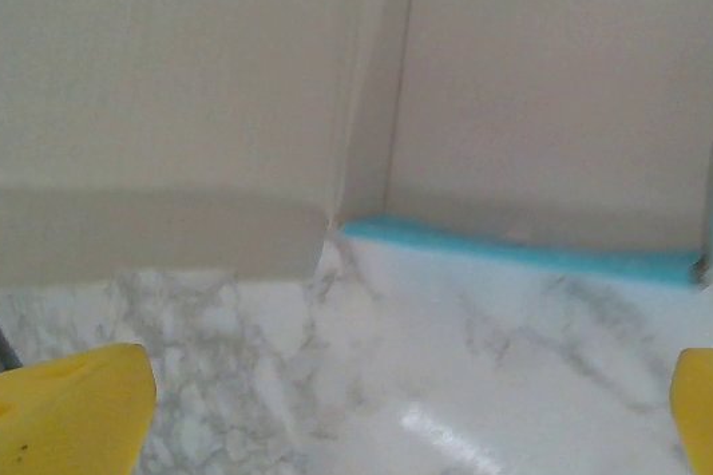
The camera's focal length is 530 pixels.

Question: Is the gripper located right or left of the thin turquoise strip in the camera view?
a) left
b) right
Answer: a

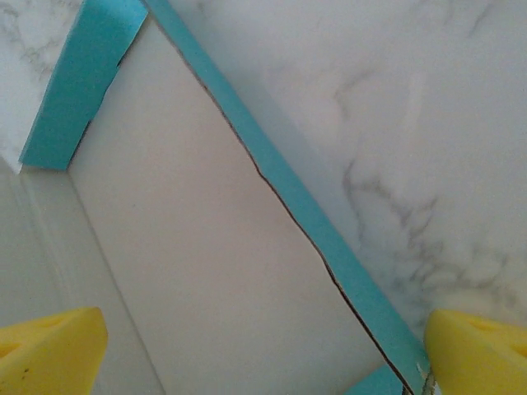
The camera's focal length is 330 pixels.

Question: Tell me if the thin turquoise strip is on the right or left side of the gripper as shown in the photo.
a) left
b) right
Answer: a

